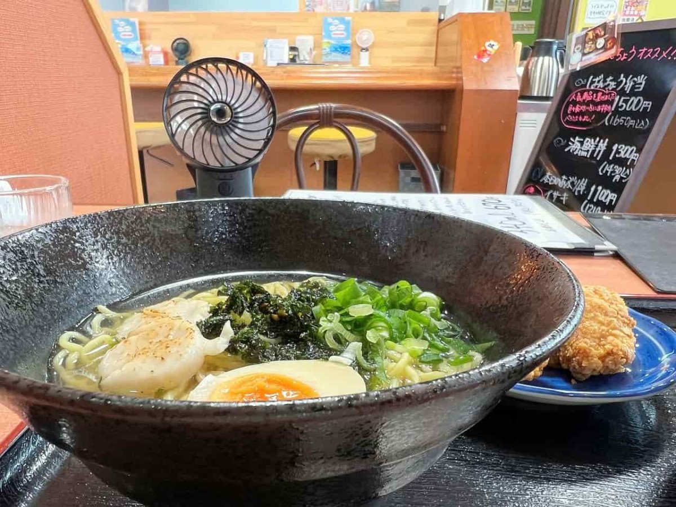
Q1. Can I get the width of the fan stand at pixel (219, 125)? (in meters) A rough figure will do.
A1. ~0.09 m

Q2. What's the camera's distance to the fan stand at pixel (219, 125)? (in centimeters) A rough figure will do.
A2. ~55 cm

